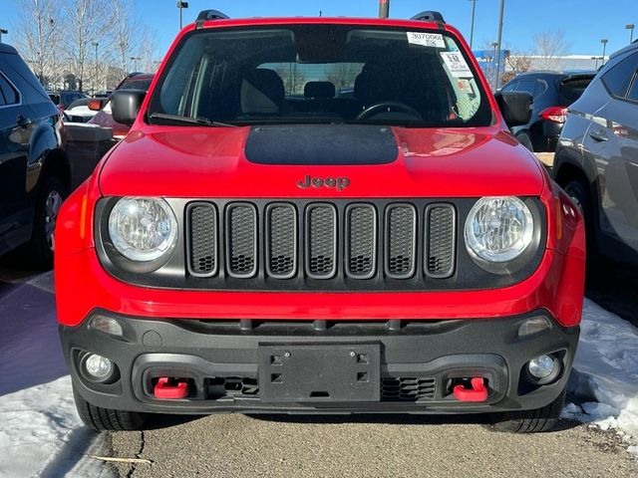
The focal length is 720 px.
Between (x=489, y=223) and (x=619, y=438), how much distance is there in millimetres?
1305

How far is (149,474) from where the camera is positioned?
113 inches

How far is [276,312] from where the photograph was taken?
2502 mm

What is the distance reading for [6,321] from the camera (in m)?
4.59

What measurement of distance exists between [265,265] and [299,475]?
918 mm

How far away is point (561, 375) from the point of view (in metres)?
2.69

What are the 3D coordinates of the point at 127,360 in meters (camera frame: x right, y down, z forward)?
(-0.68, 0.43, 2.56)

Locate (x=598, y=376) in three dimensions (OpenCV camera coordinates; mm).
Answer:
(1410, 696, 3633)

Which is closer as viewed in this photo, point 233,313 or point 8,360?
point 233,313

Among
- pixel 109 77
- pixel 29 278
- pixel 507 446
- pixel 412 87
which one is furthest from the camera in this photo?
pixel 109 77

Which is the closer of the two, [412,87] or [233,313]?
[233,313]

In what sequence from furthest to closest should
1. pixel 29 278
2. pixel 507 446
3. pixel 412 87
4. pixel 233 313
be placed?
pixel 29 278, pixel 412 87, pixel 507 446, pixel 233 313

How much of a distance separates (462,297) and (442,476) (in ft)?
2.71

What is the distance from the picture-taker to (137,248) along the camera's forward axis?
8.57 feet

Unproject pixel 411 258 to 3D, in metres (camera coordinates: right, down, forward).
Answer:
(0.33, 0.07, 2.59)

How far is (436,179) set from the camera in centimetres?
259

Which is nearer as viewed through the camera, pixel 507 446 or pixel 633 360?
pixel 507 446

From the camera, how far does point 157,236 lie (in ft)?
8.55

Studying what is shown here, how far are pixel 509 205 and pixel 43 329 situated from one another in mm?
3046

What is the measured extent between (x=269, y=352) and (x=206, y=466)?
775 millimetres

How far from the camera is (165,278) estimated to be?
2.57 meters

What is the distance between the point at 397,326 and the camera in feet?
8.28

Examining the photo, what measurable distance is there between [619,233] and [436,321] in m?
2.62
